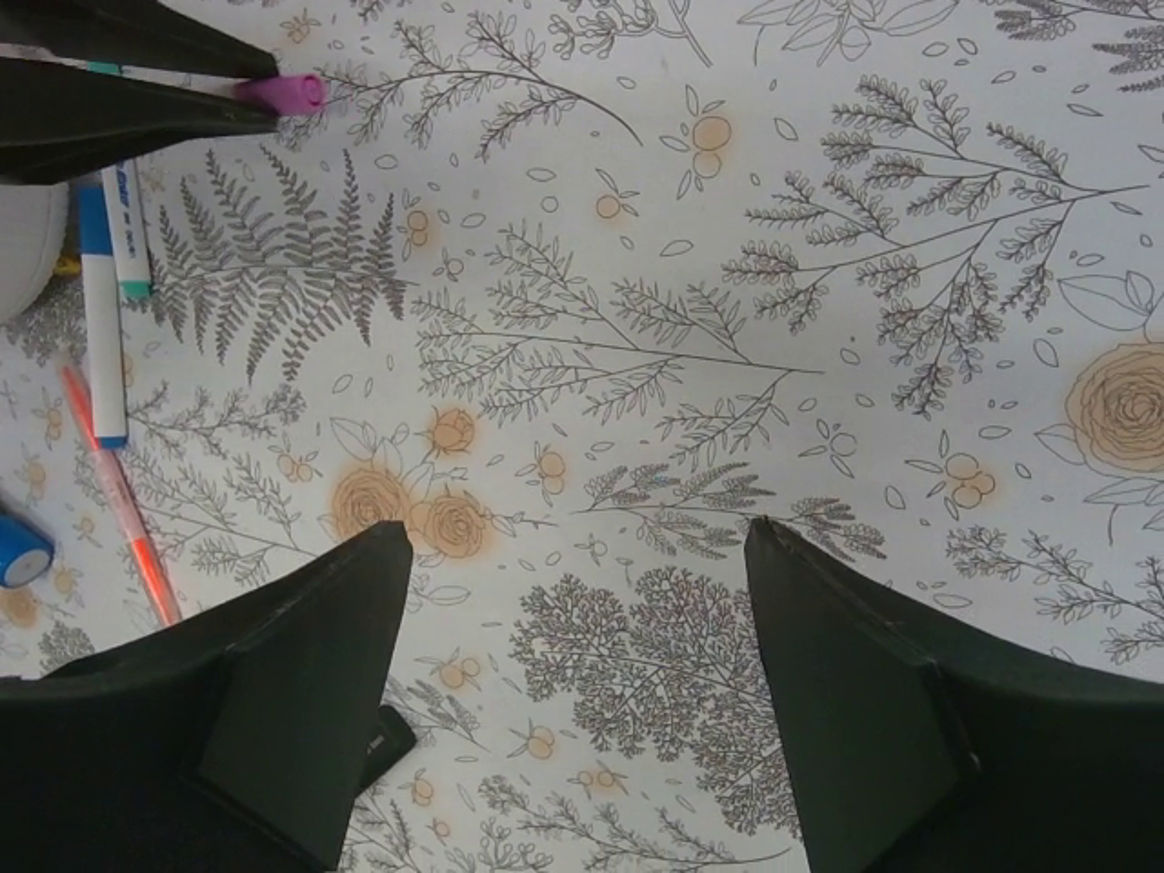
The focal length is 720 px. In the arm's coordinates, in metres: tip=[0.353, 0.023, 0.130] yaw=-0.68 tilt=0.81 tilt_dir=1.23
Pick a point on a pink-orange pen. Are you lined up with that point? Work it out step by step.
Pink-orange pen: pixel (111, 477)
Where the gripper would land if it went straight down: (687, 460)
Gap right in the picture: about -0.285 m
Gap up in the picture: about -0.022 m
Picture right, in the arm's axes = (cos(yaw), sin(yaw)) = (cos(-0.68), sin(-0.68)) = (0.778, -0.629)
Picture up, in the arm's axes = (-sin(yaw), cos(yaw)) = (0.629, 0.778)
Move = gap right * picture right + gap up * picture up = -0.285 * (0.778, -0.629) + (-0.022) * (0.629, 0.778) = (-0.236, 0.162) m
Goal = tip + move = (0.353, 0.023) + (-0.236, 0.162) = (0.117, 0.185) m
Length of the move = sqrt((-0.236)^2 + 0.162^2) = 0.286 m
Lined up (within 0.02 m)? 0.286 >= 0.02, so no
